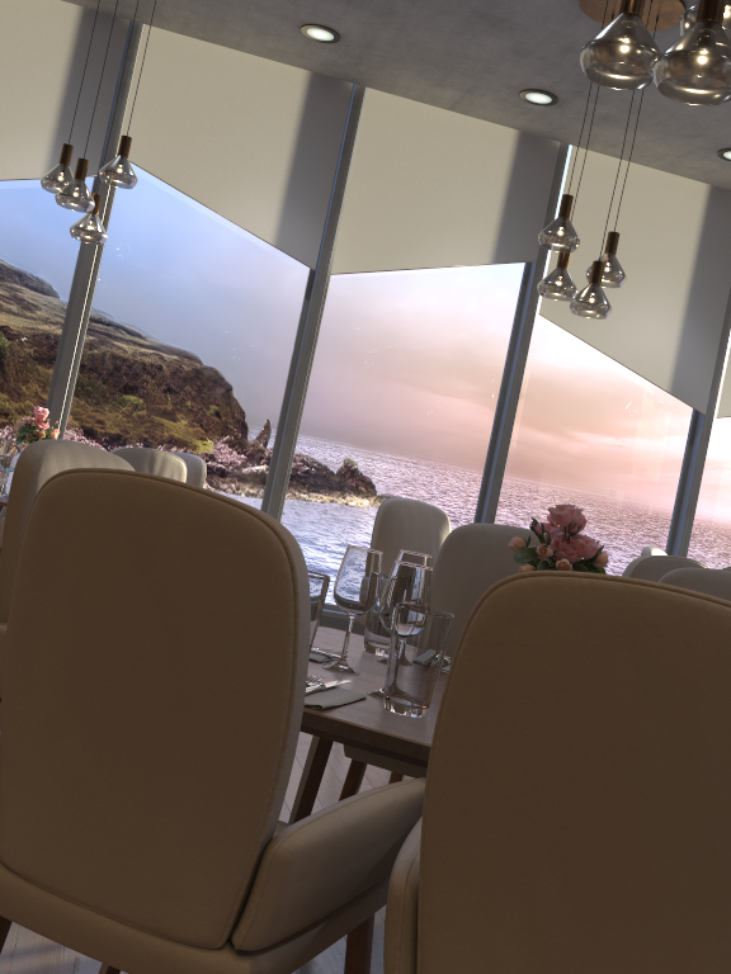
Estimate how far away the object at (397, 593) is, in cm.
203.6
